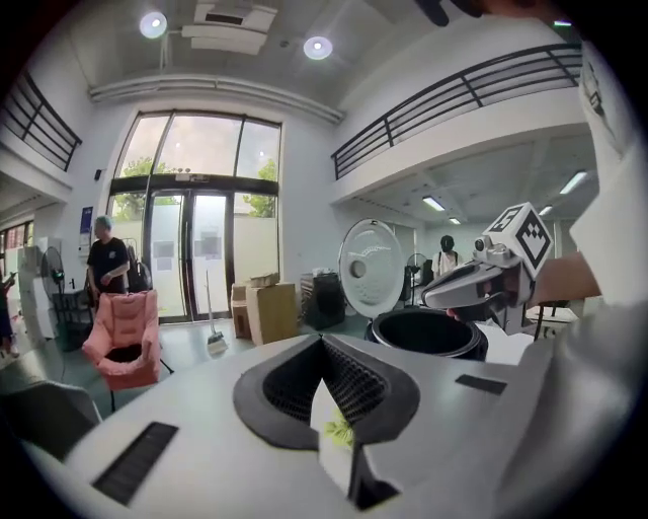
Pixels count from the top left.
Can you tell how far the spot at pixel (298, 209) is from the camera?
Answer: 3.05m
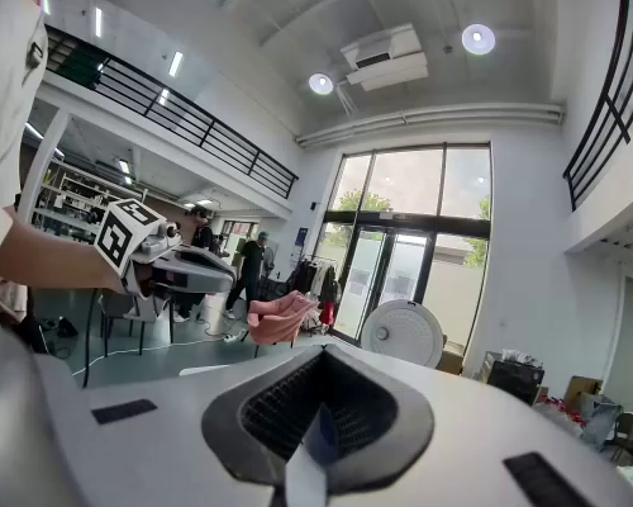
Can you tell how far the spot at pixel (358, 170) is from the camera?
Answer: 4.42m
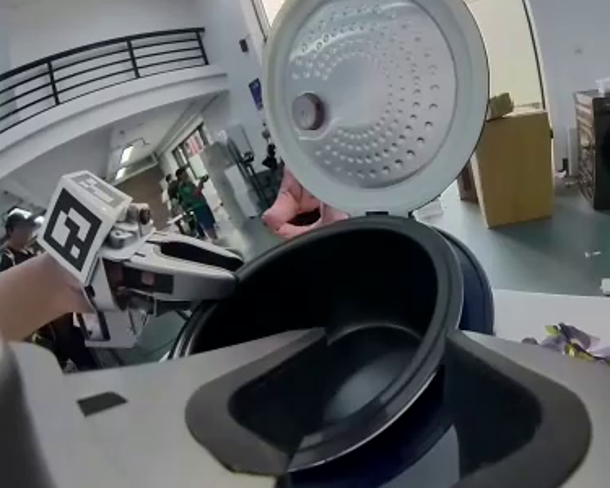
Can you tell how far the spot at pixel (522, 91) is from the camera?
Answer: 1.53m
